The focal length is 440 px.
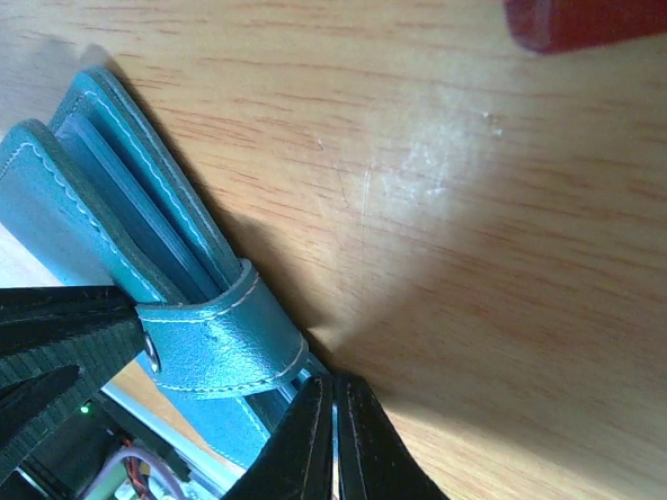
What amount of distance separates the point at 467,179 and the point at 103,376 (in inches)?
3.76

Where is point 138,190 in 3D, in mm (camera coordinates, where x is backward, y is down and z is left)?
(-81, -11, 36)

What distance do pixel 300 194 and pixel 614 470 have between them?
0.199 feet

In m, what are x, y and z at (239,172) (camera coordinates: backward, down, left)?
(-0.070, -0.012, 0.015)

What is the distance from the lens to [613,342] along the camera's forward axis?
5.0cm

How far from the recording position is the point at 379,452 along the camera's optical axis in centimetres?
6.3

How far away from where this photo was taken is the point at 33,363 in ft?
0.28

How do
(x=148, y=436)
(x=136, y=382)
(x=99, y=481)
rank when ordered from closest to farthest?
1. (x=136, y=382)
2. (x=148, y=436)
3. (x=99, y=481)

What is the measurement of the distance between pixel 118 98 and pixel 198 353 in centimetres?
4.8

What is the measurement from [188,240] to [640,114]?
0.232 ft

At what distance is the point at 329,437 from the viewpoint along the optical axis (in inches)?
3.02

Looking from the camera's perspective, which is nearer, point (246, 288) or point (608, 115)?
point (608, 115)

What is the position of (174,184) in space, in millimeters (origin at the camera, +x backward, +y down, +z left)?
(-76, -11, 28)

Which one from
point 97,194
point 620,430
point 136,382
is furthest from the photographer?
point 136,382

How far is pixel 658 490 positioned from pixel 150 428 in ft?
1.26

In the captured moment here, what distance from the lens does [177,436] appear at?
0.32 meters

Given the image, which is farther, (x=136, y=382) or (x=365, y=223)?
(x=136, y=382)

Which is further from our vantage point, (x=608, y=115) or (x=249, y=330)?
(x=249, y=330)

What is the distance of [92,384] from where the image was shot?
10.2 centimetres

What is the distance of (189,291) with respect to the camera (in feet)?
0.28

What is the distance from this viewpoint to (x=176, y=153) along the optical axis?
0.08 metres

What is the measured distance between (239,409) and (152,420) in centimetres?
28.1

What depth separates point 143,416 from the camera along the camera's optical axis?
1.140ft
